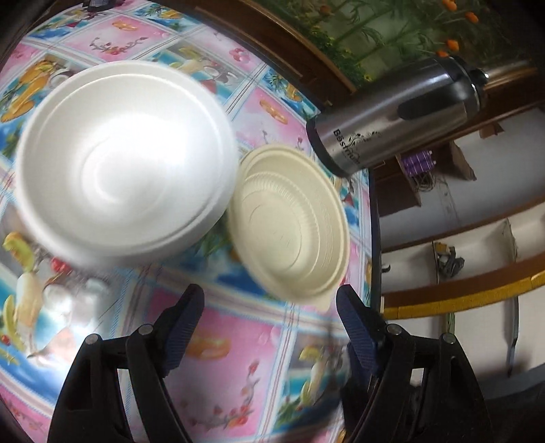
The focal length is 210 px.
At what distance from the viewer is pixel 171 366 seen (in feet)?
0.211

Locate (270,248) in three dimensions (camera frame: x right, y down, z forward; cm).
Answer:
(0.1, 1.7, 20.3)

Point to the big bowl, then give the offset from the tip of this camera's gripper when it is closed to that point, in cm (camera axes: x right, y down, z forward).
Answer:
(126, 184), offset (-10.6, -6.9, -0.4)

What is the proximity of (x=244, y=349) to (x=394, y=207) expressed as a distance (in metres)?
1.522

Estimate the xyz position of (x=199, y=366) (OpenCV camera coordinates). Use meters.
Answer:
(-0.053, 0.102, 0.128)

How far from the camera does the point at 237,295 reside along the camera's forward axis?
0.549ft

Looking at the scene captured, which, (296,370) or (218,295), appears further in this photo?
(296,370)

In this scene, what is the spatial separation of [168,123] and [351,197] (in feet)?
1.031

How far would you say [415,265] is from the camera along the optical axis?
3.410ft

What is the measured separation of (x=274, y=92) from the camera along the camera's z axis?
0.287 metres

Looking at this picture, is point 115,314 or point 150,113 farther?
point 150,113

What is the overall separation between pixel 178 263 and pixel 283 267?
105 millimetres

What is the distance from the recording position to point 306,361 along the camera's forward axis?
196mm

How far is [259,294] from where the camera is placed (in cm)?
18.1

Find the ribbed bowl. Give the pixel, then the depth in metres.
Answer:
(290, 232), 0.227 metres

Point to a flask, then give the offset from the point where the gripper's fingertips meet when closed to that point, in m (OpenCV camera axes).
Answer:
[395, 112], offset (0.167, -0.191, 0.079)

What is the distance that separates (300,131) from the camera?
0.987 ft

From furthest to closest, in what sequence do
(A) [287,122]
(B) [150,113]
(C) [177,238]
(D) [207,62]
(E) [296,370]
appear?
1. (A) [287,122]
2. (D) [207,62]
3. (E) [296,370]
4. (B) [150,113]
5. (C) [177,238]

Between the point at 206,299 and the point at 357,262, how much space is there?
24.7 cm

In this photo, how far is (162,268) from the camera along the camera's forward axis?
13.3cm

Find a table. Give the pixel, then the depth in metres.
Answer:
(238, 368), 0.148 metres
